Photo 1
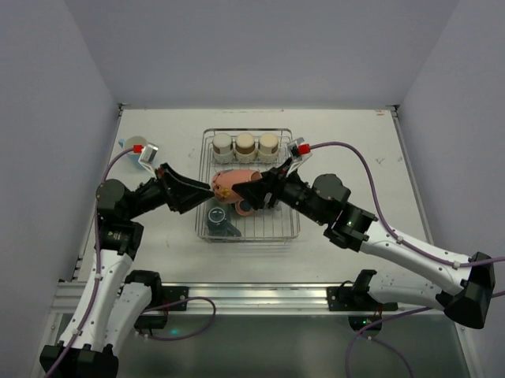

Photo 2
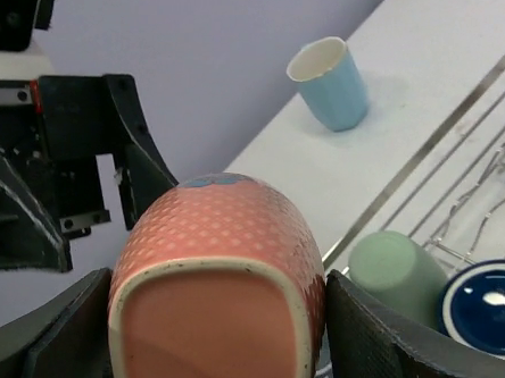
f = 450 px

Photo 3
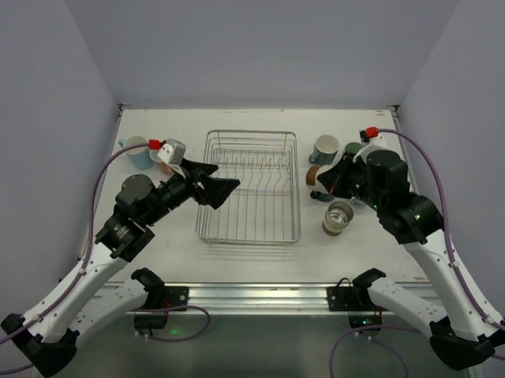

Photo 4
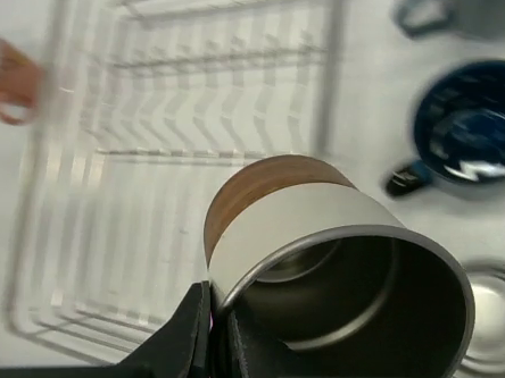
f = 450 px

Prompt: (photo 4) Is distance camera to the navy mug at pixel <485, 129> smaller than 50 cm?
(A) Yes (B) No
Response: A

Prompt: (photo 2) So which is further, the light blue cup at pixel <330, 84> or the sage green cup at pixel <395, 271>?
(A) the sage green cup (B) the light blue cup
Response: B

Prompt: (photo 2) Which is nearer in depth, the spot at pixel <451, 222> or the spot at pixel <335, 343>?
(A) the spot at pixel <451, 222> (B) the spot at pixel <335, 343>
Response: B

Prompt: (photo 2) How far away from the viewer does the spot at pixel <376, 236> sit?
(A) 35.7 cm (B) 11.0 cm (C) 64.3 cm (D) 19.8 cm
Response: A

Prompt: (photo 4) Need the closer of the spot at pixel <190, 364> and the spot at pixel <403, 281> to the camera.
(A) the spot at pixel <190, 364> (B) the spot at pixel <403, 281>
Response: A

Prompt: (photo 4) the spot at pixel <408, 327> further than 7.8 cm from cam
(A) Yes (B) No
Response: A

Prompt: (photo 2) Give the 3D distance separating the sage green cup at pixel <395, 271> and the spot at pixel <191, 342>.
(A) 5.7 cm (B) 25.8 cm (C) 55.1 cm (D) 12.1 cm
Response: B

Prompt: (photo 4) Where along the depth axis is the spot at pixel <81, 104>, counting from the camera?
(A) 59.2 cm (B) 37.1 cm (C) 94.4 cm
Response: A

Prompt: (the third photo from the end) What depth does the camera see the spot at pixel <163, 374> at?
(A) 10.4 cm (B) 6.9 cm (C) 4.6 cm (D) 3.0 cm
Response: A

